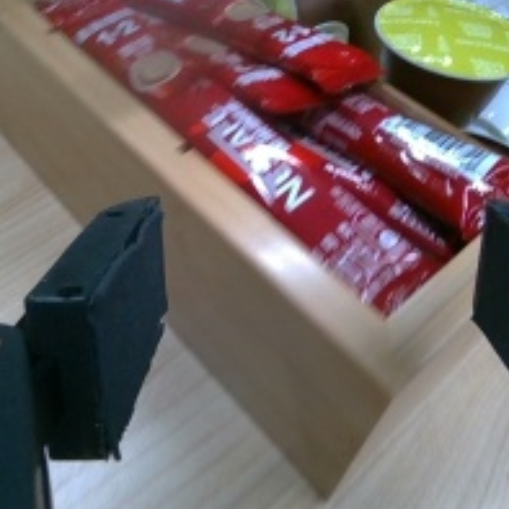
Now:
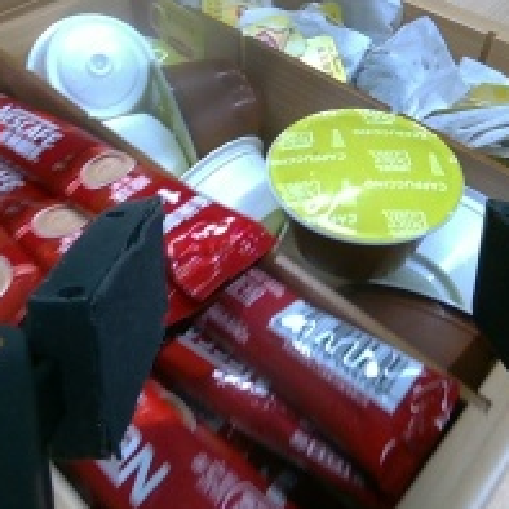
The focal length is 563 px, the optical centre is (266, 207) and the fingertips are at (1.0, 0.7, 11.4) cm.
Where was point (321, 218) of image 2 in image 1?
[422, 58]
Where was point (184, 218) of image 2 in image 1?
[315, 44]
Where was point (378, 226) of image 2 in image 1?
[467, 67]
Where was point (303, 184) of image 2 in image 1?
[406, 36]
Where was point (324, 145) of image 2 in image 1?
[421, 15]
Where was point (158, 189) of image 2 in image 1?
[292, 25]
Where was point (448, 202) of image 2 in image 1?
out of view
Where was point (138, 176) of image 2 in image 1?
[273, 16]
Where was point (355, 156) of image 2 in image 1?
[448, 23]
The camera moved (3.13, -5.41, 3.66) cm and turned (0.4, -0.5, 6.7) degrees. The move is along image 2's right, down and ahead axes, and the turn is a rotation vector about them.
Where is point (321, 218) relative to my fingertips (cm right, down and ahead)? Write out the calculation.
In image 1: (422, 58)
Lens distortion: small
Corrected for the turn = (422, 58) rotated by (-0.4, 0.5, -6.7) degrees = (409, 44)
Parallax in y = 44 - 218 = -174 px
Pixels from centre = 44 - 207 = -163 px
Depth = (focal length * move down - pixels from centre * move ahead) / parallax = (563 * (-5.41) - (-163) * 3.66) / (-174) = (-3045.83 - (-596.58)) / (-174) = -2449.25 / (-174) = 14.1 cm
Right of the camera = (x - centre x) * depth / focal length = (321 - 266) * 14.1 / 563 = 1.4 cm
Down from the camera = (y - centre y) * depth / focal length = (218 - 207) * 14.1 / 563 = 0.3 cm
Offset = (right, down, depth) - fingertips = (1.4, 0.3, 14.1) - (1.0, 0.7, 11.4) = (0.4, -0.4, 2.7) cm
Is that point where the fingertips would close? no
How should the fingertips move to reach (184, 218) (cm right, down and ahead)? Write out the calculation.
In image 1: (315, 44)
Lens distortion: small
Corrected for the turn = (315, 44) rotated by (-0.4, 0.5, -6.7) degrees = (301, 43)
Parallax in y = 43 - 218 = -175 px
Pixels from centre = 43 - 207 = -164 px
Depth = (focal length * move down - pixels from centre * move ahead) / parallax = (563 * (-5.41) - (-164) * 3.66) / (-175) = (-3045.83 - (-600.24)) / (-175) = -2445.59 / (-175) = 14.0 cm
Right of the camera = (x - centre x) * depth / focal length = (184 - 266) * 14.0 / 563 = -2.0 cm
Down from the camera = (y - centre y) * depth / focal length = (218 - 207) * 14.0 / 563 = 0.3 cm
Offset = (right, down, depth) - fingertips = (-2.0, 0.3, 14.0) - (1.0, 0.7, 11.4) = (-3.0, -0.4, 2.6) cm
Is that point where the fingertips would close? no
